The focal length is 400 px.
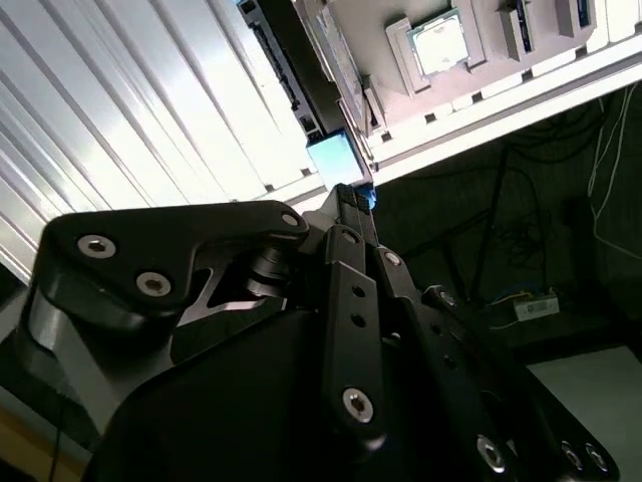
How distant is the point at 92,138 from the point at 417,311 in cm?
37.3

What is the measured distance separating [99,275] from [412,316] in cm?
6.8

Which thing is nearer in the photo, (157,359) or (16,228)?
(157,359)

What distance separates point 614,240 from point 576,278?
0.586ft

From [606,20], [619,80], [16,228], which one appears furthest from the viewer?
[16,228]

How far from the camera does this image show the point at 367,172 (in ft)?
0.658

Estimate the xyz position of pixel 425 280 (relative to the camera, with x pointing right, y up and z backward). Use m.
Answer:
(0.383, -0.150, -1.431)

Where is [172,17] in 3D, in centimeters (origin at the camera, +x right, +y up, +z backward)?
(-11.5, 17.3, -30.6)

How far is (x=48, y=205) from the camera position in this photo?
1.343 ft

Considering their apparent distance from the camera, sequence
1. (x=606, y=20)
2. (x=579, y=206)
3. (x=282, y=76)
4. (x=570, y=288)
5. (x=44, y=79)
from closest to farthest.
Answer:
(x=282, y=76), (x=606, y=20), (x=44, y=79), (x=579, y=206), (x=570, y=288)

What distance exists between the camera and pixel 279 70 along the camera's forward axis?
0.581 feet

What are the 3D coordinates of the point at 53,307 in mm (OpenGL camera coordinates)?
(-49, -13, -72)

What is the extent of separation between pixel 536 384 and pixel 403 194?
1.212m

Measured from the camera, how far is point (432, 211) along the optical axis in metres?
1.301

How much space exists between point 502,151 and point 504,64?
3.211 feet

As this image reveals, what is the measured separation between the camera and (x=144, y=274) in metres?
0.073

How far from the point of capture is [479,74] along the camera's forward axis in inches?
12.07

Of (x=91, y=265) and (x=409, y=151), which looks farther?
(x=409, y=151)

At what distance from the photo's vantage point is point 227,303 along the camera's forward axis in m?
0.105

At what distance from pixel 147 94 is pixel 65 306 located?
1.051 feet

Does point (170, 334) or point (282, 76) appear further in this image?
point (282, 76)

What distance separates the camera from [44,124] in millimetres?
360

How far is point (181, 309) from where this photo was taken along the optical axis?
72 mm
